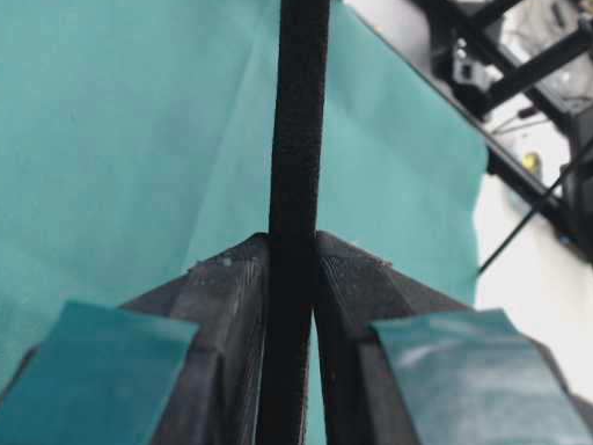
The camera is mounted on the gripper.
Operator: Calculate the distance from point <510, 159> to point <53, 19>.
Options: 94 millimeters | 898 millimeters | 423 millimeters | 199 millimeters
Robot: 423 millimeters
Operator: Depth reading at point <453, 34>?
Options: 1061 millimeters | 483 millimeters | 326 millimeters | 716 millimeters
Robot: 716 millimeters
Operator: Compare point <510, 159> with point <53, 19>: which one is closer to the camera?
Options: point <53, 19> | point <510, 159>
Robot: point <53, 19>
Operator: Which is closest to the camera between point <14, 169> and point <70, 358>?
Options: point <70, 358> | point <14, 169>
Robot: point <70, 358>
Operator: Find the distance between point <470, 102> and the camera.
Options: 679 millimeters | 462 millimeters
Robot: 679 millimeters
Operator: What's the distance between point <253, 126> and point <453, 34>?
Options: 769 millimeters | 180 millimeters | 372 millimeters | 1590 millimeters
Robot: 372 millimeters
